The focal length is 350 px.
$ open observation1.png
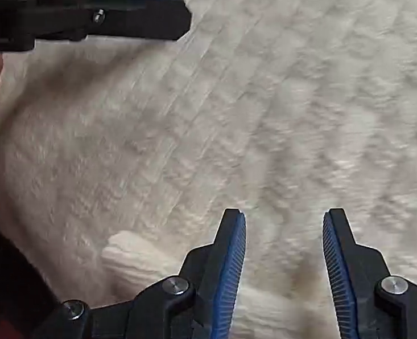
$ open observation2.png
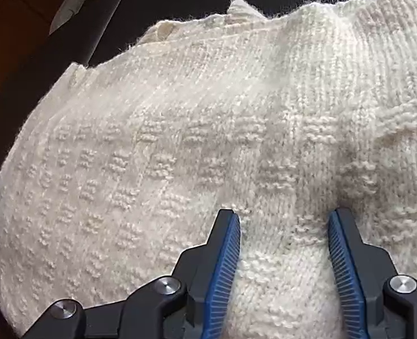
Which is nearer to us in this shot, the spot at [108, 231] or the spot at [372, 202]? the spot at [372, 202]
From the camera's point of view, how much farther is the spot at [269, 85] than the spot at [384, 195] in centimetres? 4.3 cm
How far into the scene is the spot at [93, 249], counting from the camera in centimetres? 16.0 cm
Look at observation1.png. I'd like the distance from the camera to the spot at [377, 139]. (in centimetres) 13.0 cm
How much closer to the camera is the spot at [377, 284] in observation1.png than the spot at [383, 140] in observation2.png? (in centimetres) 2.6 cm
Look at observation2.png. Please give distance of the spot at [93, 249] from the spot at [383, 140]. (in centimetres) 13.5 cm
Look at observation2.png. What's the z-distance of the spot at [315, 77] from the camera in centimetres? 12.5 cm
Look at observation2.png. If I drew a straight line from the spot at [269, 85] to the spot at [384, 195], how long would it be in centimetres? 6.7 cm
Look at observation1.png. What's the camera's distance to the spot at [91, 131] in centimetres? 20.4 cm
